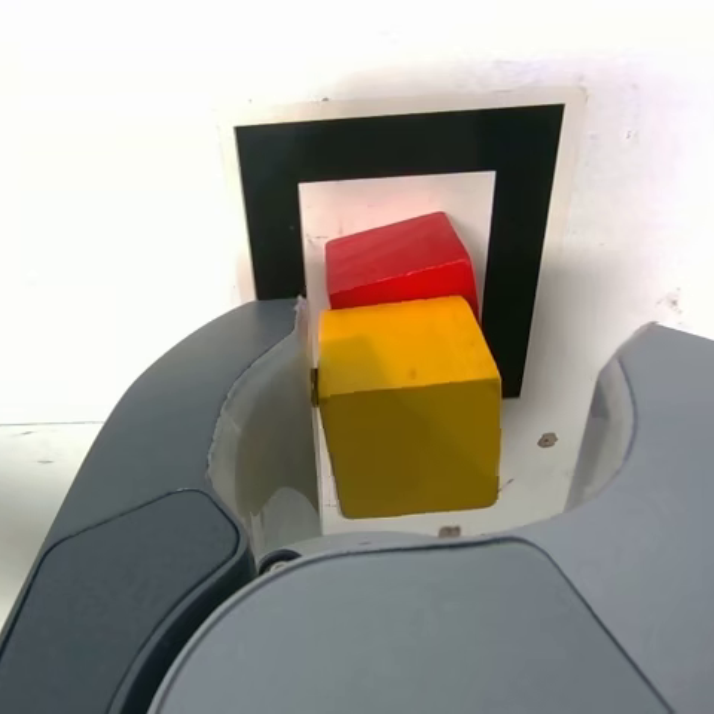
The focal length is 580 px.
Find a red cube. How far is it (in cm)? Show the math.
Location: (414, 259)
Opposite edges: (326, 265), (470, 265)
Size in the image = 470 - 326 = 144 px
True size ≈ 4.3 cm
Distance from the camera = focal length × true size / size in the image = 580 × 4.3 / 144 = 17.3 cm
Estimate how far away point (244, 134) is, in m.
0.175
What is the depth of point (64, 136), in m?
0.177
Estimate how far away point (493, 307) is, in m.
0.203
